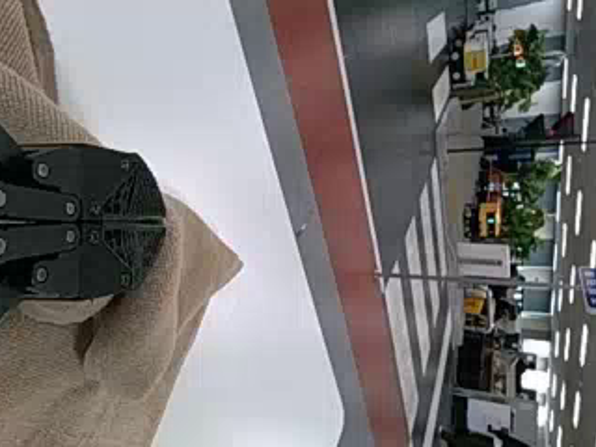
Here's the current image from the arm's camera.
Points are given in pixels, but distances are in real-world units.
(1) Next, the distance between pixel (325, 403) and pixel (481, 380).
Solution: About 914 cm.
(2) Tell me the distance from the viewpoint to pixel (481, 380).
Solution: About 843 cm.
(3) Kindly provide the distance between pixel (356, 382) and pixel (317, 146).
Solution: About 188 cm.
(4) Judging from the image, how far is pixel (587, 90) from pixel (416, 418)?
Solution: About 843 cm.
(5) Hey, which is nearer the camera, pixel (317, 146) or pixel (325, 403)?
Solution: Pixel (325, 403).
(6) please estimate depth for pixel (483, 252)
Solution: About 737 cm.
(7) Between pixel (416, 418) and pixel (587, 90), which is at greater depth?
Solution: Pixel (587, 90).
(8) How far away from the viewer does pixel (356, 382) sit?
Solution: About 316 cm.
